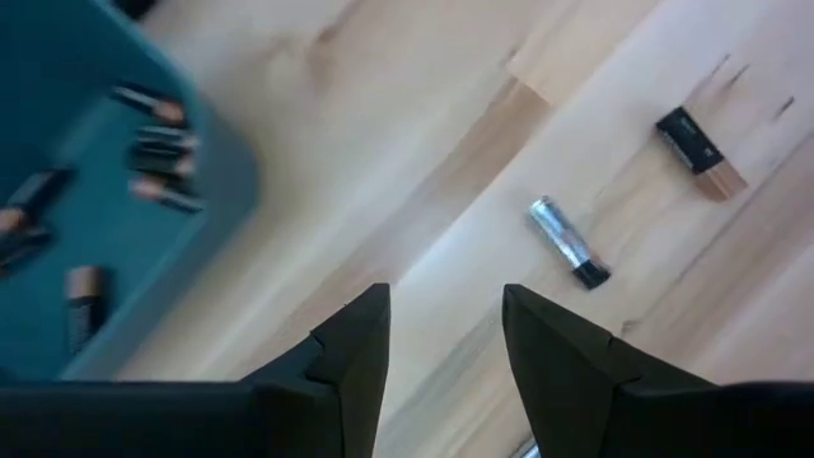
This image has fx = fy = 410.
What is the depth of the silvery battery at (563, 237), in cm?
19.7
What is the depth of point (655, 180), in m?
0.204
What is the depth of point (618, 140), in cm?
20.8
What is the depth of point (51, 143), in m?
0.234
